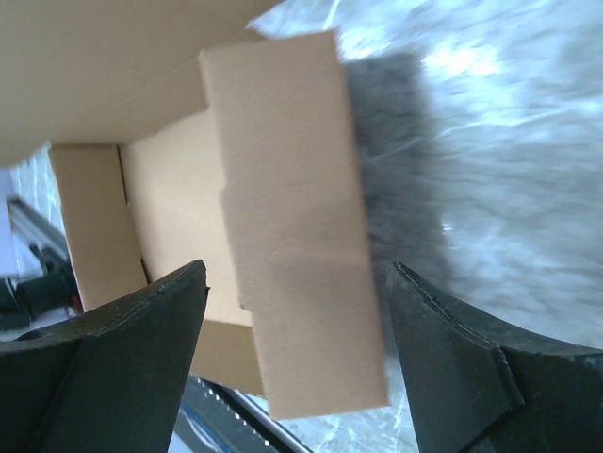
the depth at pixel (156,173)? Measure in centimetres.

35.5 cm

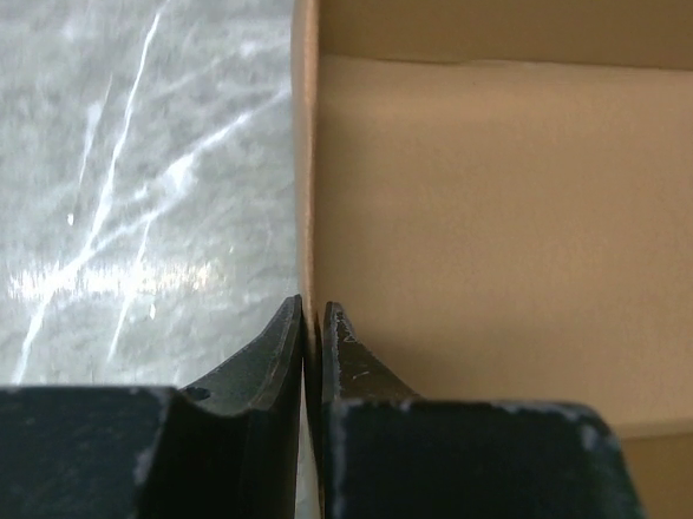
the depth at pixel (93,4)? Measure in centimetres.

19.8 cm

